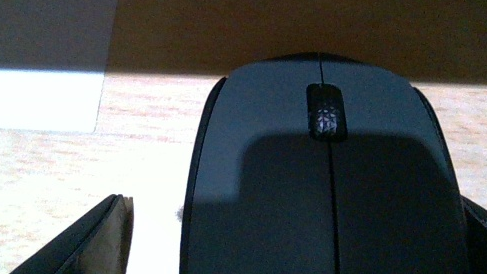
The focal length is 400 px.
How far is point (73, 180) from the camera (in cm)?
10.7
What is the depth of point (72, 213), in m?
0.10
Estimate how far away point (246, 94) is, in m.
0.09
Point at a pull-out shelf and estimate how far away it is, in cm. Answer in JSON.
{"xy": [15, 175], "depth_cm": 10.7}
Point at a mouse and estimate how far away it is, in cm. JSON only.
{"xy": [329, 254], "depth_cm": 7.4}
